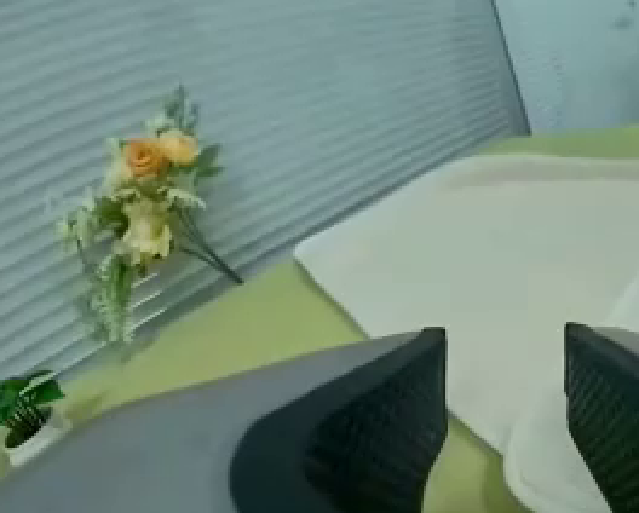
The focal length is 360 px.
Judging by eye, the spot at pixel (248, 233) is 54.9 centimeters from the camera.
Depth comparison of the spot at pixel (509, 30) and the spot at pixel (248, 260): the farther is the spot at pixel (509, 30).
Judging by eye, the spot at pixel (381, 214) is 54.2 centimeters from the camera.
The camera sees the spot at pixel (250, 192) at a depth of 54.1 centimeters.
